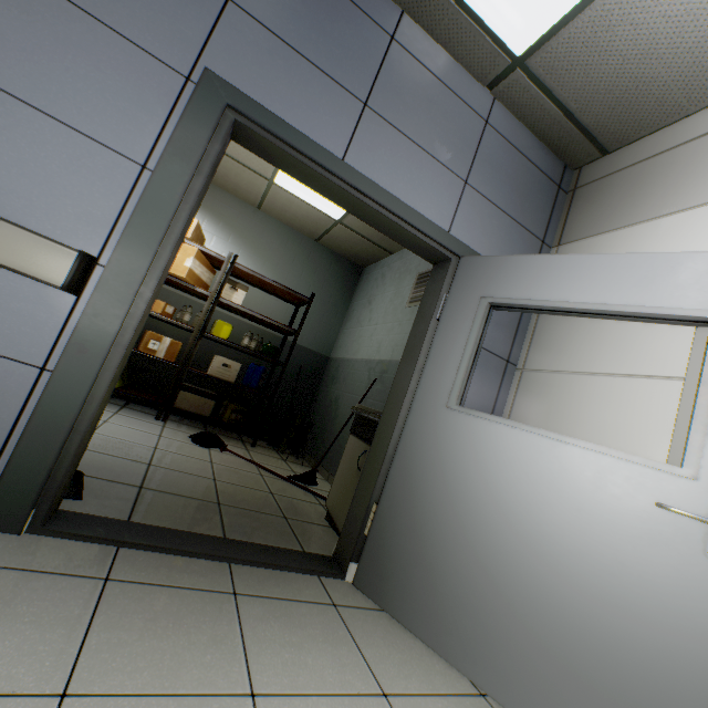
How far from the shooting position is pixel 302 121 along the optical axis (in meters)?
1.91

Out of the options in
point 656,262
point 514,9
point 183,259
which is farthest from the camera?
point 183,259

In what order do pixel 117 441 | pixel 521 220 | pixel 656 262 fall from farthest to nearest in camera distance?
pixel 117 441 → pixel 521 220 → pixel 656 262

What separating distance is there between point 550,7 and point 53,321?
9.57 ft

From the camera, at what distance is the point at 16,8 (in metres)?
1.42

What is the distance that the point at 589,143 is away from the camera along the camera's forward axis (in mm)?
2564

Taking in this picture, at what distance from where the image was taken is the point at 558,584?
142 cm

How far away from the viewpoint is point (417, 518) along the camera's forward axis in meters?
1.84

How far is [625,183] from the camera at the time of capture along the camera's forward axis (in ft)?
7.84

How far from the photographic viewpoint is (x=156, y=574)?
1.48 m

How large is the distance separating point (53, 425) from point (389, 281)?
13.7ft

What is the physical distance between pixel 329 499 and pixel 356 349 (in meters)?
2.57

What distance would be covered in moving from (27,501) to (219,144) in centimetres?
177

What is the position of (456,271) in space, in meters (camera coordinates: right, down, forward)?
(0.64, -0.52, 2.22)

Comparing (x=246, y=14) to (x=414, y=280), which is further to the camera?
(x=414, y=280)

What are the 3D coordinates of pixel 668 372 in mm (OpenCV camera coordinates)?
(1571, 91, 1768)

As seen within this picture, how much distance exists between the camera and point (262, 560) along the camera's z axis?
185 centimetres

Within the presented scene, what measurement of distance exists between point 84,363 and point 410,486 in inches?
65.2

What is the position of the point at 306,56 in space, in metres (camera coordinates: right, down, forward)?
(-0.25, -1.61, 1.92)

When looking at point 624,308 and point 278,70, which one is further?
point 278,70

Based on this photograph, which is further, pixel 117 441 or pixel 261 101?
pixel 117 441

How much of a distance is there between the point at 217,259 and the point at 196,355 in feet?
4.64

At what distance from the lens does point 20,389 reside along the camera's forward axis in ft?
4.71
